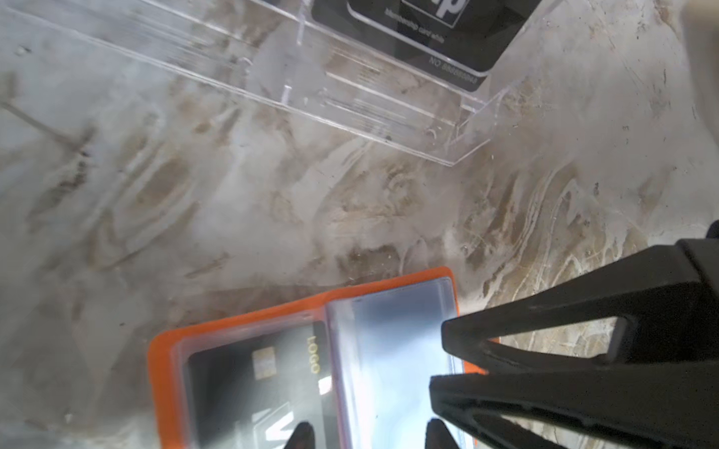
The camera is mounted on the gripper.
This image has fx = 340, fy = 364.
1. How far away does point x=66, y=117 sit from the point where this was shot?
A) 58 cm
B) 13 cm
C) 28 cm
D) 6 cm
B)
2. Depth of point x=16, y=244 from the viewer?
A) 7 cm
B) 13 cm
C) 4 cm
B)
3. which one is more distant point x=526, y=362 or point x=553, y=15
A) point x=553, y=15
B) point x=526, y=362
A)
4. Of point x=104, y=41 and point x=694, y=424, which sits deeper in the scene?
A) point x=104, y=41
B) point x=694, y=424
A)
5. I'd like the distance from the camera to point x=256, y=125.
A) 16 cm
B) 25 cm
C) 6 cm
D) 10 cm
A)
